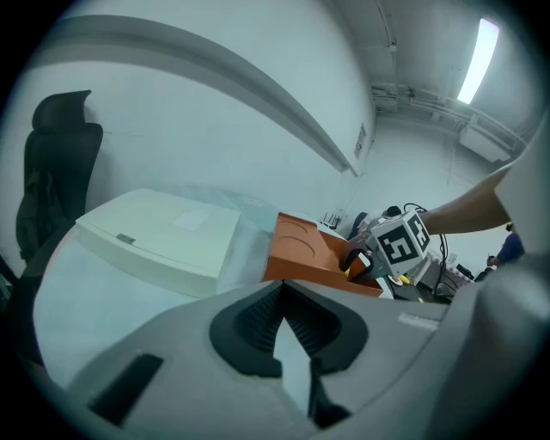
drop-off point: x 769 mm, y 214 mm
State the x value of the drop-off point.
769 mm

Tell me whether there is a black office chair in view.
Yes, there is a black office chair on the left.

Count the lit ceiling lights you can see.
There is one lit ceiling light.

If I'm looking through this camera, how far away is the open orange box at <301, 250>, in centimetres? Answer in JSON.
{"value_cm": 23.8}

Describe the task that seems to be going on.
Someone seems to be using a hand-held gripper to handle something at the orange box on the table.

